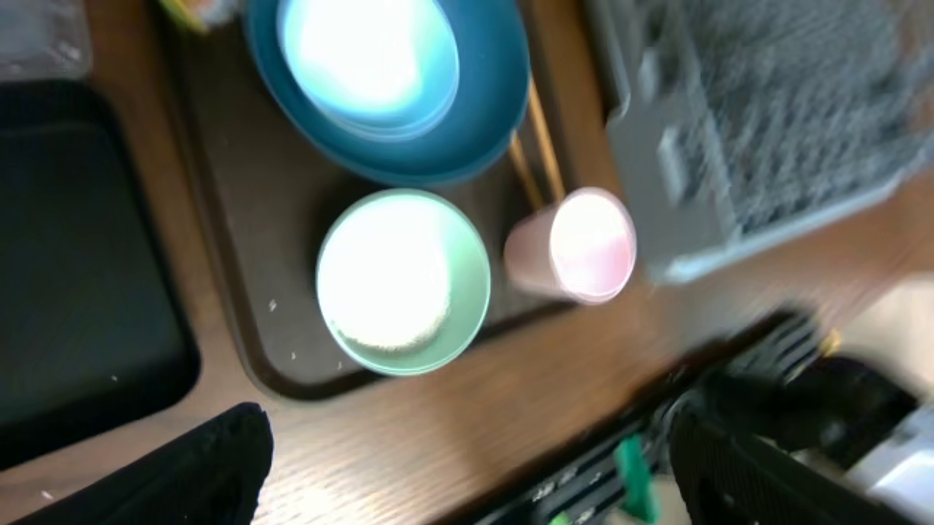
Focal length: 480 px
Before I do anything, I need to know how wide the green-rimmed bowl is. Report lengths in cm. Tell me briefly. Looks like 12.3 cm.
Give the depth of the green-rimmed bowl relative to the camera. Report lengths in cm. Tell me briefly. Around 34.8 cm.
